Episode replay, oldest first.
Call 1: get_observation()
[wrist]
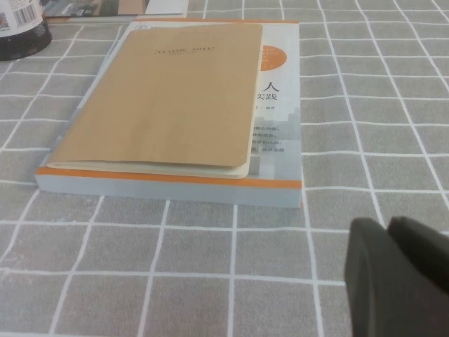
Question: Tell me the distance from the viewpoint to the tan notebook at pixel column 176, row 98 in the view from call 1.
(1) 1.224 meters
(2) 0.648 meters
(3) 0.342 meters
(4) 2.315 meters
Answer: (3) 0.342 meters

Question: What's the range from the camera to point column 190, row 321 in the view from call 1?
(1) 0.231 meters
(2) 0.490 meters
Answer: (1) 0.231 meters

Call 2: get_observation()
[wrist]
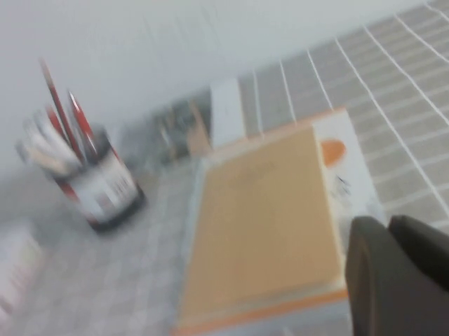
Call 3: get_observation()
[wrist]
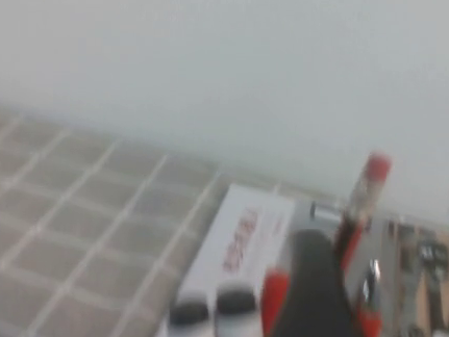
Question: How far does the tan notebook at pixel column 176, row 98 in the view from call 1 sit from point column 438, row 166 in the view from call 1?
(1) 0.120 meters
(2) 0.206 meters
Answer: (2) 0.206 meters

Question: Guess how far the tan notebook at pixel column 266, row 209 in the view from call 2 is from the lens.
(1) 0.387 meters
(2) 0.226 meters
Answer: (1) 0.387 meters

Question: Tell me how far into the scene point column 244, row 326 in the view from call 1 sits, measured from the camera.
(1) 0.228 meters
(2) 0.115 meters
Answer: (1) 0.228 meters

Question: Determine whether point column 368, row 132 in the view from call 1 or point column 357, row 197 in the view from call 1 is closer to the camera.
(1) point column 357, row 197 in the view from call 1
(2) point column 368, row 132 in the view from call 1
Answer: (1) point column 357, row 197 in the view from call 1

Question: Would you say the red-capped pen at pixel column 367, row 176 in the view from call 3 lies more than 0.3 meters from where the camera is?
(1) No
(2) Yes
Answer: (2) Yes

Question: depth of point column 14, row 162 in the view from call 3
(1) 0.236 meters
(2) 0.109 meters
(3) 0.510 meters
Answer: (3) 0.510 meters

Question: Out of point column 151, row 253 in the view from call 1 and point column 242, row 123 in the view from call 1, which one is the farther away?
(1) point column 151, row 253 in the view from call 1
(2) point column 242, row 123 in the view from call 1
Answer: (2) point column 242, row 123 in the view from call 1

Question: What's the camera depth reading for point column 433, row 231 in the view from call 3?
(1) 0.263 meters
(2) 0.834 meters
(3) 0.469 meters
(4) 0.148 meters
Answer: (3) 0.469 meters

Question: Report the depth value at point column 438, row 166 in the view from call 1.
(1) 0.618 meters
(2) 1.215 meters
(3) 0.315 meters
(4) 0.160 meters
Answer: (3) 0.315 meters

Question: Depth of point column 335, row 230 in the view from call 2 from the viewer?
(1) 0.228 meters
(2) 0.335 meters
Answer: (2) 0.335 meters

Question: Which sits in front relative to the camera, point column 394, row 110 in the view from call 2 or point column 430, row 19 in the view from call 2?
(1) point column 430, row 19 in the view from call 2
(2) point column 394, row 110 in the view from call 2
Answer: (2) point column 394, row 110 in the view from call 2

